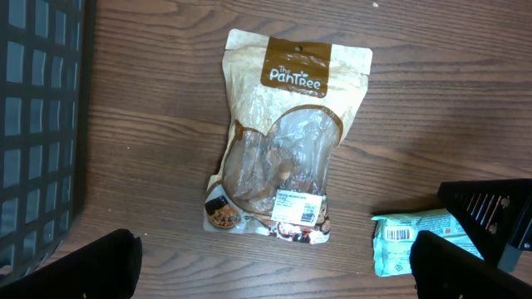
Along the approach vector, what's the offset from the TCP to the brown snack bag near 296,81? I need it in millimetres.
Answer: 212 millimetres.
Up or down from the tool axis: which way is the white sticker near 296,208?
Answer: Down.
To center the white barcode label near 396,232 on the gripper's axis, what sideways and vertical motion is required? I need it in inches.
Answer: Right by 5.8 inches, then down by 5.9 inches.
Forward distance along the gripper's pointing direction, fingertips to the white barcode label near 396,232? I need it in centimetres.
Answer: 16.5 centimetres.
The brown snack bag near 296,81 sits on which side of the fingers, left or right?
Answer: Right.
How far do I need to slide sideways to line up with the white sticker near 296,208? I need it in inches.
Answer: Right by 1.2 inches.
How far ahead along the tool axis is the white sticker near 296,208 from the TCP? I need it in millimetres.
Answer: 162 millimetres.
